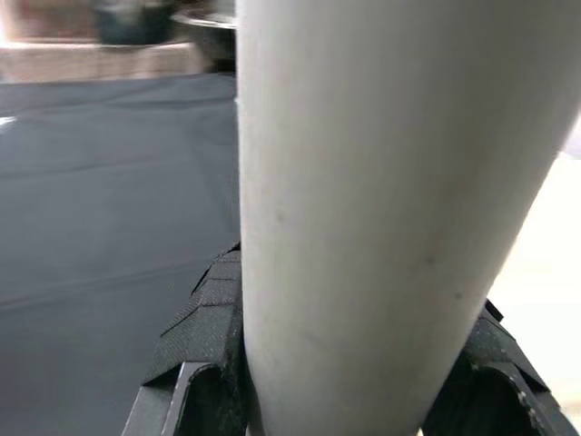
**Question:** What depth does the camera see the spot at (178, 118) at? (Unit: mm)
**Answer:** about 470 mm

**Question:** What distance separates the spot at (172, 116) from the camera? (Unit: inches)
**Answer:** about 18.6 in

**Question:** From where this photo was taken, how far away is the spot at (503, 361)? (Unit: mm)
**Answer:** about 61 mm

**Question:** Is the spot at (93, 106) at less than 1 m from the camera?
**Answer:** yes

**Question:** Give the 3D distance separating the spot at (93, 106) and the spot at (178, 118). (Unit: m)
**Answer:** about 0.121 m

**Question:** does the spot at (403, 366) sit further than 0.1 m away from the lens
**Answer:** no

